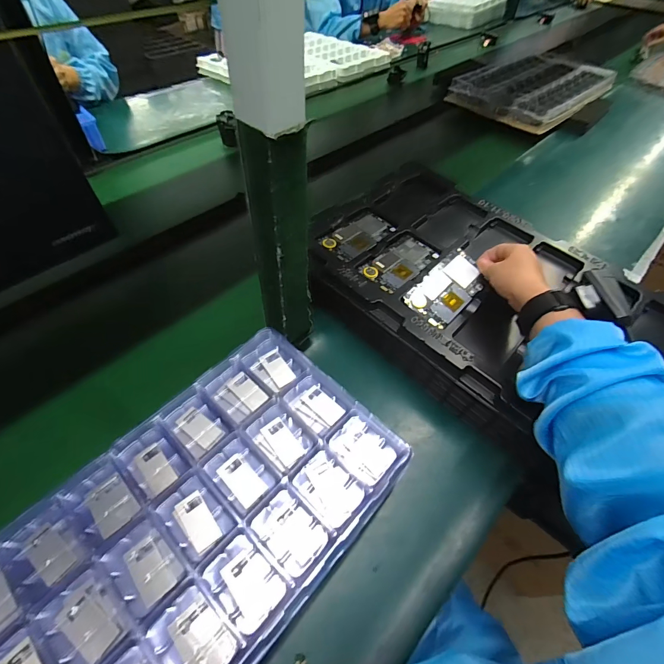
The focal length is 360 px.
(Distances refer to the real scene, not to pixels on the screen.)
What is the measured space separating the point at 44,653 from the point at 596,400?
0.458 metres

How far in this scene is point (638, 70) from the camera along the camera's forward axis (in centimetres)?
125.6

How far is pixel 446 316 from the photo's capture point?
0.475m

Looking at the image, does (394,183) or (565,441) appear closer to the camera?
(565,441)

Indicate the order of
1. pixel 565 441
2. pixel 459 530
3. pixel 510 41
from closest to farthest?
1. pixel 565 441
2. pixel 459 530
3. pixel 510 41

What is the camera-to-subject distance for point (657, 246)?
28.82 inches

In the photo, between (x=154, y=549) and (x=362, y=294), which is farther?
(x=362, y=294)

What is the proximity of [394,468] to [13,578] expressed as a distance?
1.010ft

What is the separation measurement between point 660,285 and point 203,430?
1.560 meters

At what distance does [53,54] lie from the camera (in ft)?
3.144

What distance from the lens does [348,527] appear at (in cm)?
29.3

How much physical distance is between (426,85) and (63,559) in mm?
1606

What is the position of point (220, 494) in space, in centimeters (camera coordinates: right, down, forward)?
(-9.6, 14.1, 30.9)

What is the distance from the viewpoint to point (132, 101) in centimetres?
119.1

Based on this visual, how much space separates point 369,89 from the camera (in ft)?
4.093

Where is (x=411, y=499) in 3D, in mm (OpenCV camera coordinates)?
(91, 192, 411)

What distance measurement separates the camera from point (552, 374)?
1.118 feet

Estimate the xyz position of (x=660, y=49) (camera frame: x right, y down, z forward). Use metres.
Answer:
(1.292, -1.110, 1.405)

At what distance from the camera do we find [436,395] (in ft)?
1.590

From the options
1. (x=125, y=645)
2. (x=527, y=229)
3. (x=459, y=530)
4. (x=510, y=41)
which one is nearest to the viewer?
(x=125, y=645)

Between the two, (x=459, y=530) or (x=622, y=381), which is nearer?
(x=622, y=381)

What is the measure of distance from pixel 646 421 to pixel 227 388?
358 mm

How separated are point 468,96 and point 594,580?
118.0 centimetres
